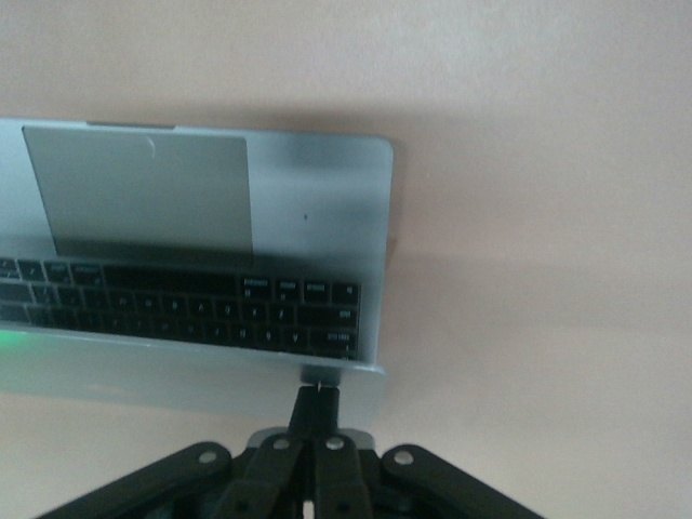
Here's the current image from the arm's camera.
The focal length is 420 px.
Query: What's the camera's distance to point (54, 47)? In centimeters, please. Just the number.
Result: 23.1
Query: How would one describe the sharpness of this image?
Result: The image is somewhat soft and grainy, with fine details appearing blurred.
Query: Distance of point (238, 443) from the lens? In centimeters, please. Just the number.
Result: 34.0
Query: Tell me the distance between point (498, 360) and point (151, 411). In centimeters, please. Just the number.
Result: 27.2
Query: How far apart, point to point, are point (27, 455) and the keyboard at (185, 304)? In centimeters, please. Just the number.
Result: 24.1
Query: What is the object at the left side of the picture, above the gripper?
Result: It is a laptop computer.
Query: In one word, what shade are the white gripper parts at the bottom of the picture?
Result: Black
